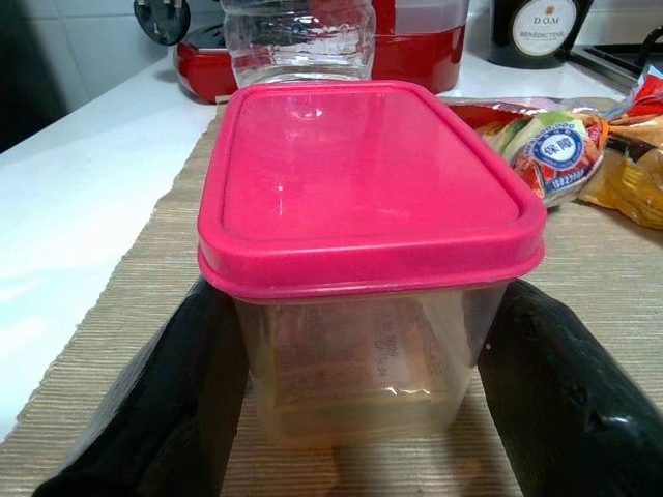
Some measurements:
The direct distance between the point at column 542, row 349 and the pink lid at column 363, row 186 works out to 1.8in.
In camera coordinates, the pink lid at column 363, row 186 has a depth of 3.5in.
The point at column 572, row 114 appears at a camera distance of 7.3in.
From the viewpoint of this photo, the point at column 258, row 172 is 3.7in away.
The image puts the point at column 572, row 229 at a depth of 7.5in.
